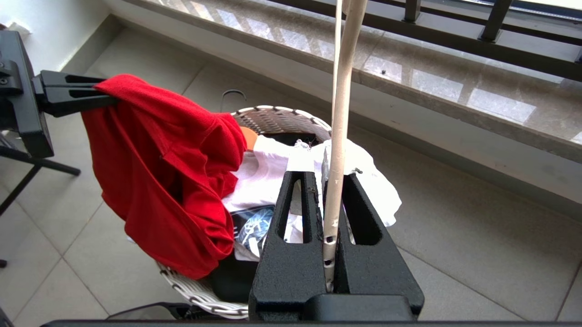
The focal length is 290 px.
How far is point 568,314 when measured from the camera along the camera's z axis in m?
0.561

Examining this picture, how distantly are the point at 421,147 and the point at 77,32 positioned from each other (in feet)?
4.623

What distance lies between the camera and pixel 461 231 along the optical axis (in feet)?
2.160

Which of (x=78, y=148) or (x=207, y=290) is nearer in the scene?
(x=207, y=290)

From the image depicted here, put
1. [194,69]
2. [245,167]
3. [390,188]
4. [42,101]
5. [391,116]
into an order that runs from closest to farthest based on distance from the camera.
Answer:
1. [42,101]
2. [390,188]
3. [245,167]
4. [391,116]
5. [194,69]

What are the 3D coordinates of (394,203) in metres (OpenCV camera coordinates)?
(0.152, 0.058, 0.439)

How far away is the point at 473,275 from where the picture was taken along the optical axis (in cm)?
62.2

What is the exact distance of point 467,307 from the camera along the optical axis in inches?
23.93

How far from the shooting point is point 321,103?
2.700ft

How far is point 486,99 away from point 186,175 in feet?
1.554

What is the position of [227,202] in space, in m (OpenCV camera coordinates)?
(-0.103, 0.061, 0.461)

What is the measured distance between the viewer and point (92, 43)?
127.5cm

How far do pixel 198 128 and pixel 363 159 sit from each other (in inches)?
8.80

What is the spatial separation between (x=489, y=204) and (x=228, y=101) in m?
0.801

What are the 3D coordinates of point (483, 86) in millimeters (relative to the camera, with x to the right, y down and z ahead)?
(312, -127, 481)

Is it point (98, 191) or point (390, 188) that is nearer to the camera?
point (390, 188)

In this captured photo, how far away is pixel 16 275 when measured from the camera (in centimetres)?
101.3

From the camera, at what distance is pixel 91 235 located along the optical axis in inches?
38.17

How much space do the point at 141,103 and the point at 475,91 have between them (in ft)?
1.627

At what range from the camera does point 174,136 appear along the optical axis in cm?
35.2

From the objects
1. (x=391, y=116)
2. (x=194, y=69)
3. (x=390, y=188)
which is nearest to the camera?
(x=390, y=188)

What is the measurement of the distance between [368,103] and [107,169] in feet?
1.702

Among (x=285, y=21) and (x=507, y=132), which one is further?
(x=285, y=21)
